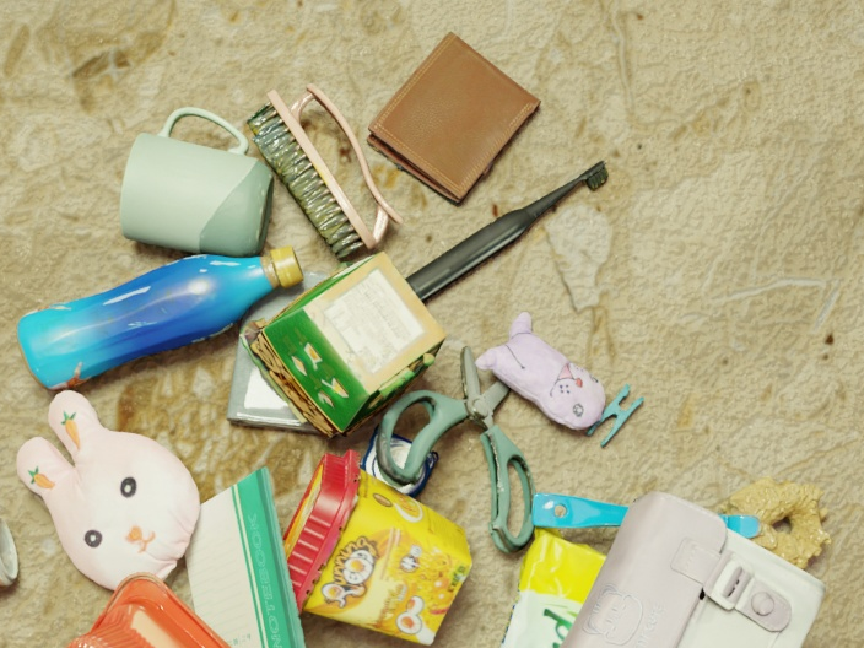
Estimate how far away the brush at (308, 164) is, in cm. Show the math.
Edges: (271, 90), (376, 247)
Actual span across the line of sight ≈ 15.4 cm
Span in pixels = sqrt((376 - 271)^2 + (247 - 90)^2) = 189 px
Focal length ≈ 1130 px
Distance = focal length * actual span / span in pixels = 1130 * 15.4 / 189 = 92.1 cm
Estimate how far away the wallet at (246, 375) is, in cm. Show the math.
Edges: (309, 271), (297, 432)
Actual span across the line of sight ≈ 12.9 cm
Span in pixels = sqrt((309 - 297)^2 + (432 - 271)^2) = 161 px
Distance = focal length * actual span / span in pixels = 1130 * 12.9 / 161 = 90.5 cm
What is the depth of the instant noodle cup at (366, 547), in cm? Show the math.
Edges: (294, 514), (456, 595)
Actual span across the line of sight ≈ 13.4 cm
Span in pixels = sqrt((456 - 294)^2 + (595 - 514)^2) = 181 px
Distance = focal length * actual span / span in pixels = 1130 * 13.4 / 181 = 83.7 cm
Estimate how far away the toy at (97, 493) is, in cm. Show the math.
Edges: (24, 442), (185, 553)
Actual span across the line of sight ≈ 14.8 cm
Span in pixels = sqrt((185 - 24)^2 + (553 - 442)^2) = 196 px
Distance = focal length * actual span / span in pixels = 1130 * 14.8 / 196 = 85.3 cm
